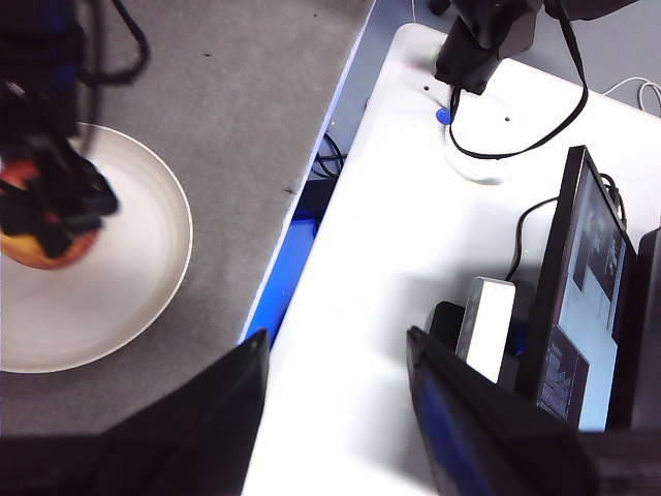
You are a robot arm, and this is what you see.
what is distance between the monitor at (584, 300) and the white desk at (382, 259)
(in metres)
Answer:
Taking depth into account, the monitor at (584, 300) and the white desk at (382, 259) are 0.163 metres apart.
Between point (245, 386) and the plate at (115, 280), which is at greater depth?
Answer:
Out of point (245, 386) and the plate at (115, 280), the one further from the camera is the plate at (115, 280).
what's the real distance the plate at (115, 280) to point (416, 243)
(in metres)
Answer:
Measured in 3D, the distance from the plate at (115, 280) to point (416, 243) is 0.258 metres.
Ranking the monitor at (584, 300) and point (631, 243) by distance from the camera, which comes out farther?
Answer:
Of the monitor at (584, 300) and point (631, 243), the more remote from the camera is point (631, 243).
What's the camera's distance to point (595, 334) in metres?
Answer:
The z-distance from the camera to point (595, 334) is 0.350 metres.
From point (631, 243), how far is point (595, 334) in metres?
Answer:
The estimated distance from point (595, 334) to point (631, 243) is 0.131 metres.
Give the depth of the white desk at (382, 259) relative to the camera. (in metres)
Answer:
The distance between the camera and the white desk at (382, 259) comes out to 0.425 metres.
